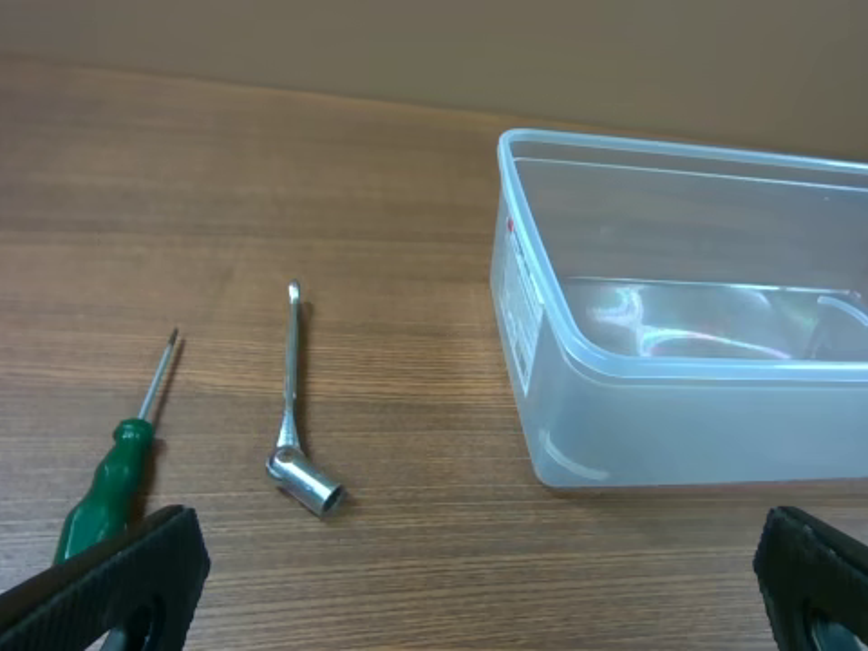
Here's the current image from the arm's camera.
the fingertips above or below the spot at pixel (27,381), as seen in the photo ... below
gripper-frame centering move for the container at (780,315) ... 0.21 meters right, 0.10 meters down
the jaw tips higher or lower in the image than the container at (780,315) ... lower
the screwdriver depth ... 0.22 meters
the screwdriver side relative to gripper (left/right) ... left
